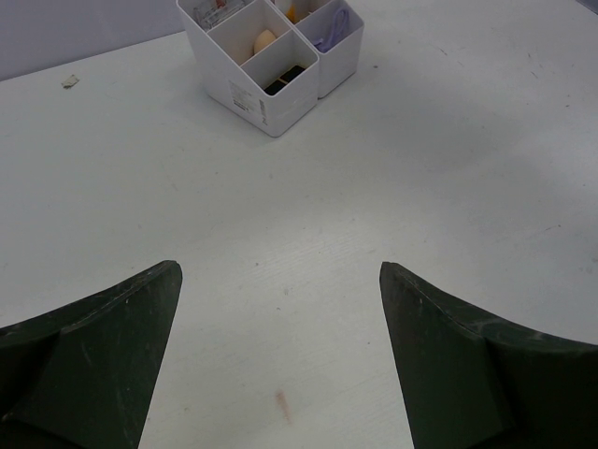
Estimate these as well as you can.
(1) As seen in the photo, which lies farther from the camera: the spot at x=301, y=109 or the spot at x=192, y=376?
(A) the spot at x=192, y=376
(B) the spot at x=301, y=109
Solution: (B)
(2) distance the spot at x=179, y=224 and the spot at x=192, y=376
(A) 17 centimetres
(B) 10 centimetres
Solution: (A)
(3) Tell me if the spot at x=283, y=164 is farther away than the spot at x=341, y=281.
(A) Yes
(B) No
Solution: (A)
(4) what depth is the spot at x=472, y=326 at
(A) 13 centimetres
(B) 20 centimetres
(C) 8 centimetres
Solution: (C)
